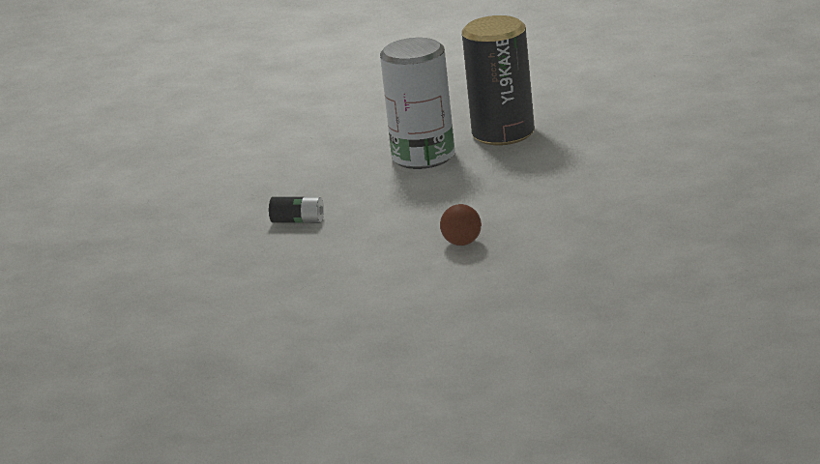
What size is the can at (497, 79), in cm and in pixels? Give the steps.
Real span ≈ 13.4 cm
Opposite edges: (492, 15), (503, 144)
Span in the image = sqrt((503 - 492)^2 + (144 - 15)^2) = 129 px
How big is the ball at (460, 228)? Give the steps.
Real span ≈ 3.9 cm
Opposite edges: (460, 204), (460, 245)
Span in the image = 245 - 204 = 41 px
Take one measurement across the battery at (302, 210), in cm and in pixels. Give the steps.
Real span ≈ 5.4 cm
Opposite edges: (269, 210), (323, 210)
Span in the image = 323 - 269 = 54 px
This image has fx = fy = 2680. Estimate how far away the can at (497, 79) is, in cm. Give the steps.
Distance from the camera = focal length * real span / span in the image = 2680 * 13.4 / 129 = 278.4 cm
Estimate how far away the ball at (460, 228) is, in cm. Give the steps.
Distance from the camera = focal length * real span / span in the image = 2680 * 3.9 / 41 = 254.9 cm
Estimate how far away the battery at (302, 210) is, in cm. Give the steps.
Distance from the camera = focal length * real span / span in the image = 2680 * 5.4 / 54 = 268.0 cm
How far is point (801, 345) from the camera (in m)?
2.320
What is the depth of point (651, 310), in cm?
240.9
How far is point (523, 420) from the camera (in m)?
2.250
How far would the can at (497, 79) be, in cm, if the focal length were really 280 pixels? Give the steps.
Distance from the camera = focal length * real span / span in the image = 280 * 13.4 / 129 = 29.1 cm
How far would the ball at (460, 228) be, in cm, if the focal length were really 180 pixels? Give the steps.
Distance from the camera = focal length * real span / span in the image = 180 * 3.9 / 41 = 17.1 cm
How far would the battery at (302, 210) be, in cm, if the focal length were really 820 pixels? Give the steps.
Distance from the camera = focal length * real span / span in the image = 820 * 5.4 / 54 = 82.0 cm
